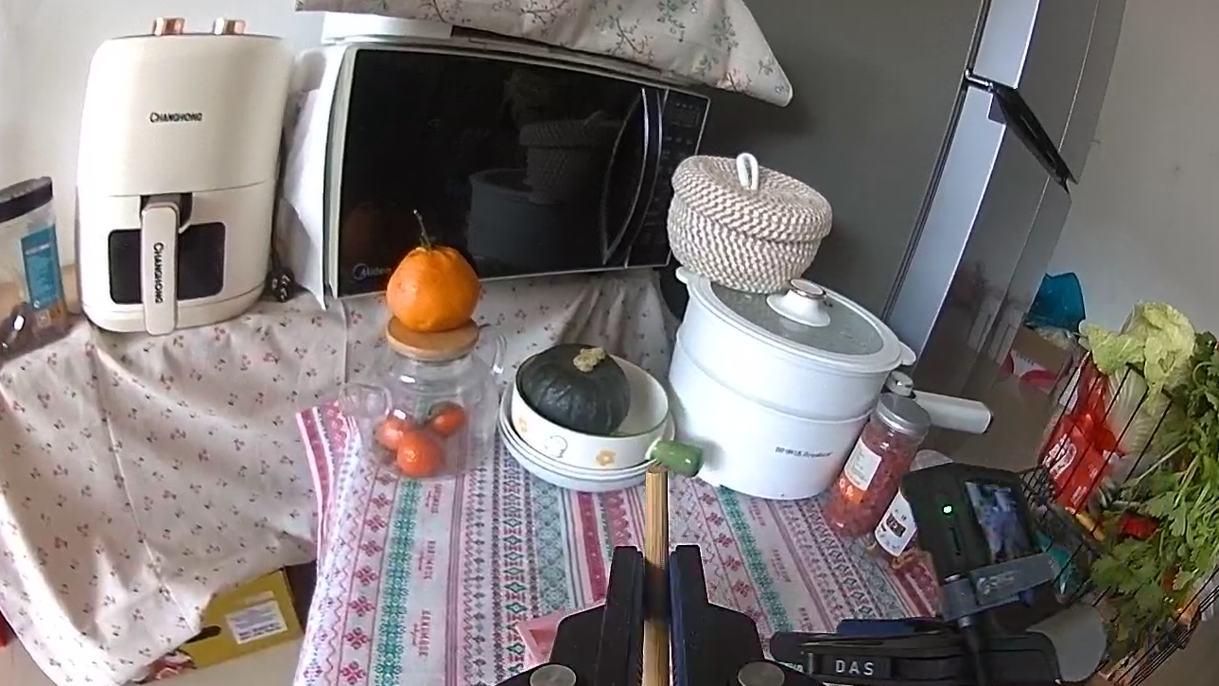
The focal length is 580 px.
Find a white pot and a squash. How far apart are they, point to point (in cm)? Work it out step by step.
White pot: at (777, 380), depth ≈ 51.6 cm
Squash: at (572, 385), depth ≈ 51.7 cm
Gap in the image plane ≈ 18.5 cm
Depth gap = 51.7 - 51.6 = 0.1 cm
Total distance = √(gap in the image plane² + depth gap²) = √(18.5² + 0.1²) = 18.5 cm
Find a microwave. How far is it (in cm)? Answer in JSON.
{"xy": [535, 158], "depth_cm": 57.9}
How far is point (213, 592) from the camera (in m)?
0.469
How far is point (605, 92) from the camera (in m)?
0.579
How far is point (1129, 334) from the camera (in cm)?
43.8
